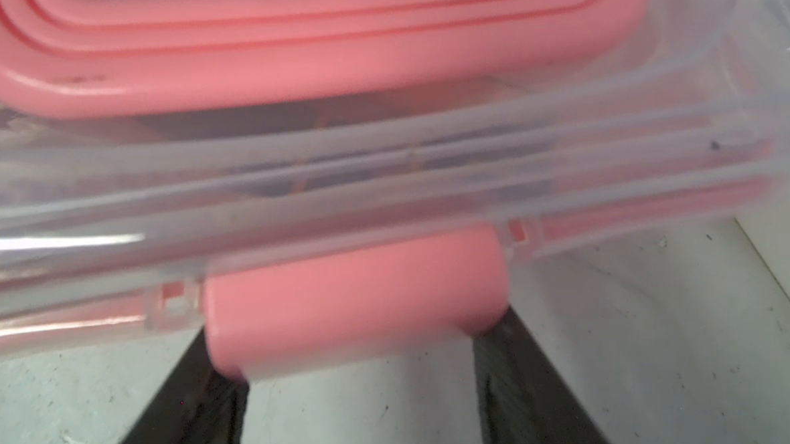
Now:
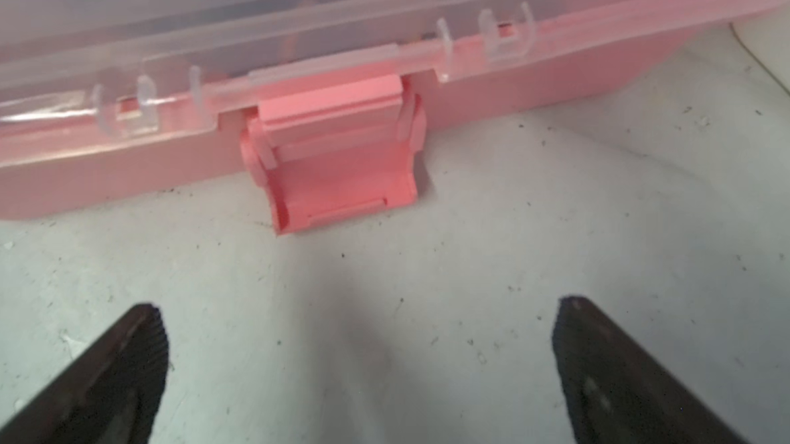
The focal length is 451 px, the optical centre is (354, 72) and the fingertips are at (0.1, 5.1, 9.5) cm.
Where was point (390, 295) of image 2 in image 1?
[376, 402]
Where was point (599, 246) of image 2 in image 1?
[563, 360]
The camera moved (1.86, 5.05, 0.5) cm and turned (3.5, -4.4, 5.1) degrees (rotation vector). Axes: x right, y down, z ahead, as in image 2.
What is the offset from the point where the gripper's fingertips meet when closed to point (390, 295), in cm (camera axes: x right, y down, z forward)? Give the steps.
Same point in image 1: (376, 402)
Lens distortion: small
Corrected for the turn = (376, 402) rotated by (-3.5, 4.4, -5.1) degrees = (445, 445)
Disparity in y = 445 - 295 = 150 px
Pixels from centre = 445 - 72 = 373 px
Depth = (focal length · move down - pixels from centre · move ahead) / disparity = (451 · 5.05 - 373 · 0.5) / 150 = (2277.55 - 186.5) / 150 = 2091.05 / 150 = 13.9 cm
Right of the camera ≈ 1.1 cm
Down from the camera ≈ 6.4 cm
From the fingertips = (right, down, depth) - fingertips = (1.1, 6.4, 13.9) - (0.1, 5.1, 9.5) = (1.0, 1.3, 4.4) cm
Between the fingers? no
